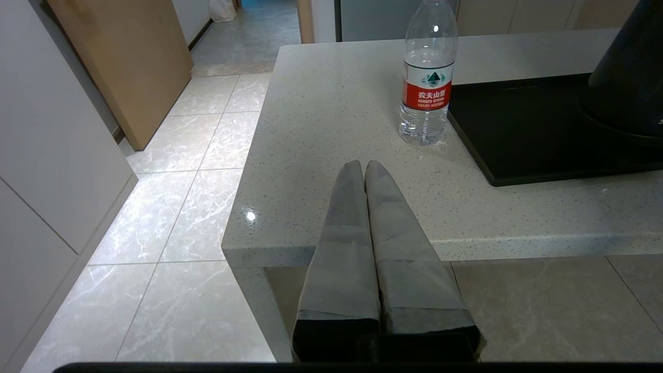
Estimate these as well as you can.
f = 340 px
For the log: distance between the spot at (x=615, y=165) and the bottle at pixel (x=427, y=88) (inches)? Approximately 11 inches.
From the camera, how far is the bottle at pixel (x=427, y=88) (inches)? 17 inches or so.
please estimate depth for the spot at (x=251, y=228)
Measure in inches. It's 16 inches away.
What's the distance to the spot at (x=548, y=323) from the camera position (inches)? Somewhere near 44 inches.
Find the depth of the spot at (x=276, y=156). Measure in inches. That's 20 inches.
How far from the camera would you say the spot at (x=614, y=83) is (inches)? 18 inches or so.
